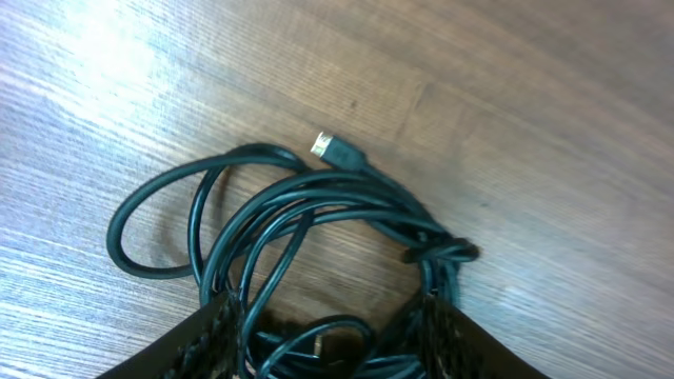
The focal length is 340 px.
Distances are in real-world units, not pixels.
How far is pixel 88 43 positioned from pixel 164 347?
16.3cm

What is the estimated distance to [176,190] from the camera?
174 millimetres

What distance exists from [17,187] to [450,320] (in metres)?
0.199

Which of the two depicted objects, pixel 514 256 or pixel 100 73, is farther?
pixel 514 256

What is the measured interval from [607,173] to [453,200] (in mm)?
110

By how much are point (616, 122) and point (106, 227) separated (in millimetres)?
306

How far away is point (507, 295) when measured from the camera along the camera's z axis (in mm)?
215

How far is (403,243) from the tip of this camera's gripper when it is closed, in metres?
0.096

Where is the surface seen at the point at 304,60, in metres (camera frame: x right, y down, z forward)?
(-0.017, -0.069, 0.179)

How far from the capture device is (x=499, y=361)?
0.198 feet

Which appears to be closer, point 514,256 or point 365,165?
point 365,165

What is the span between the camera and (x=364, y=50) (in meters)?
0.185

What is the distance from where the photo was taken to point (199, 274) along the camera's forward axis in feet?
0.556

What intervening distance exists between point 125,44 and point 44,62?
0.037 m

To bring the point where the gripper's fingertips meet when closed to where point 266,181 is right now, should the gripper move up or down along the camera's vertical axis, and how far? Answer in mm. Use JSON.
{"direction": "up", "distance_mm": 39}

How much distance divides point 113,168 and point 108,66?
4.9 cm

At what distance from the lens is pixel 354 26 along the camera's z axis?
18.2cm

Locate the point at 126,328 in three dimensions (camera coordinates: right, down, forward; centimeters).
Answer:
(-11.0, 7.2, 17.6)

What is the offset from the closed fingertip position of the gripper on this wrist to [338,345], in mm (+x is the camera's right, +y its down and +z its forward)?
(1, 55, 100)

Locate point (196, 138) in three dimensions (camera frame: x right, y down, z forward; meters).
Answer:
(-0.072, -0.027, 0.173)

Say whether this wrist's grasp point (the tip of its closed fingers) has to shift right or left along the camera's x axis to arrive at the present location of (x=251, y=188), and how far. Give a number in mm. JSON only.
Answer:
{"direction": "left", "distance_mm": 45}

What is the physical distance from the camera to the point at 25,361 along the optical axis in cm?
16.9

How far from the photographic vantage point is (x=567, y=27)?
206 millimetres

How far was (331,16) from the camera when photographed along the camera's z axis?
180 mm

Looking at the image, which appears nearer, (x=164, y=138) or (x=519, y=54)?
(x=164, y=138)
